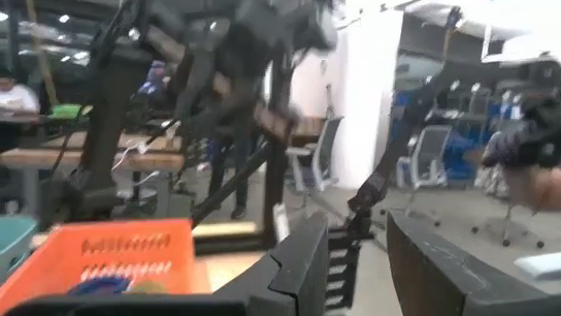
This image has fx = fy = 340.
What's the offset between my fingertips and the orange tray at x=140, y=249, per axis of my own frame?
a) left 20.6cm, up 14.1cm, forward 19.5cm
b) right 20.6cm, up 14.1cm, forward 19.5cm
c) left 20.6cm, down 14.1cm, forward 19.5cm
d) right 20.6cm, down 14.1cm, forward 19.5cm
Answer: c
